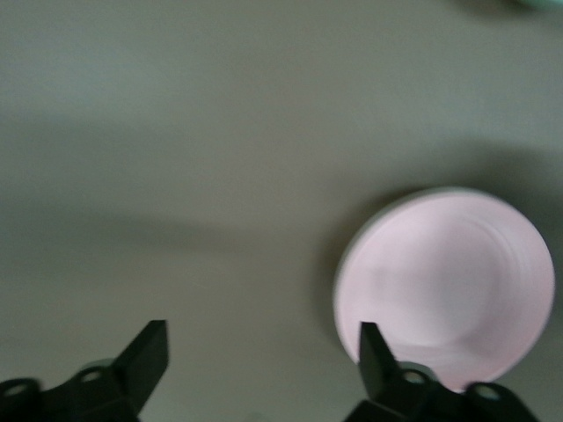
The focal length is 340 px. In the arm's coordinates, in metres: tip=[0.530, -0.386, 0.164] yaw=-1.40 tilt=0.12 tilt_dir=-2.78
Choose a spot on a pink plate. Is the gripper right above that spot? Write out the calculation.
Pink plate: pixel (449, 282)
Spot straight below the gripper: (269, 243)
Error right in the image ≈ 0.175 m
Error up in the image ≈ -0.041 m
Image right, in the arm's axes = (cos(yaw), sin(yaw)) = (cos(-1.40), sin(-1.40)) = (0.170, -0.985)
Image up, in the arm's axes = (-sin(yaw), cos(yaw)) = (0.985, 0.170)
Move = error right × image right + error up × image up = 0.175 × (0.170, -0.985) + (-0.041) × (0.985, 0.170) = (-0.011, -0.179) m
New position = tip + move = (0.530, -0.386) + (-0.011, -0.179) = (0.519, -0.565) m
Distance to move = √((-0.011)² + (-0.179)²) = 0.179 m
Lined up (within 0.02 m)? 0.179 ≥ 0.02, so no
